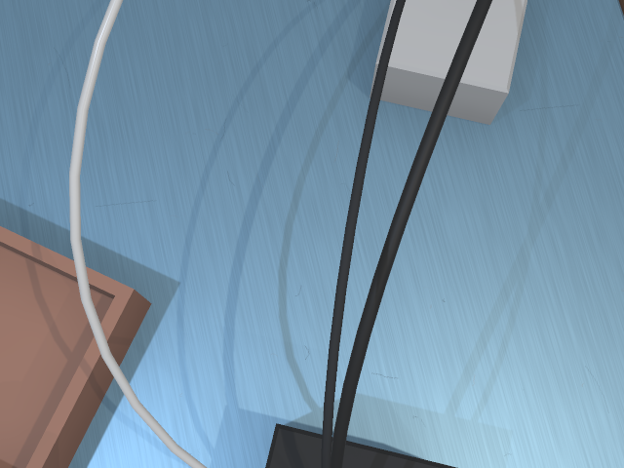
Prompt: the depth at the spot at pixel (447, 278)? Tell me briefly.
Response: Maybe 0.549 meters.

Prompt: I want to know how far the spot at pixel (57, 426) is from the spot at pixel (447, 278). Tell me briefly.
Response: Estimated: 0.241 meters.

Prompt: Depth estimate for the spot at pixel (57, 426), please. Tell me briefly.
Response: Roughly 0.475 meters from the viewpoint.

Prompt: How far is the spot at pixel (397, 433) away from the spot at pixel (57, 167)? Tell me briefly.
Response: Straight line: 0.265 meters.

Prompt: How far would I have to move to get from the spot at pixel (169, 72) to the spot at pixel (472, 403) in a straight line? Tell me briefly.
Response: Approximately 0.280 meters.

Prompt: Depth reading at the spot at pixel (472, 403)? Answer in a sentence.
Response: I'd say 0.533 meters.

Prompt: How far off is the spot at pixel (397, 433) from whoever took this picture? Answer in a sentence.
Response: The depth is 0.529 meters.

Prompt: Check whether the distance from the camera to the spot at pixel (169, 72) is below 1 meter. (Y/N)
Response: Y

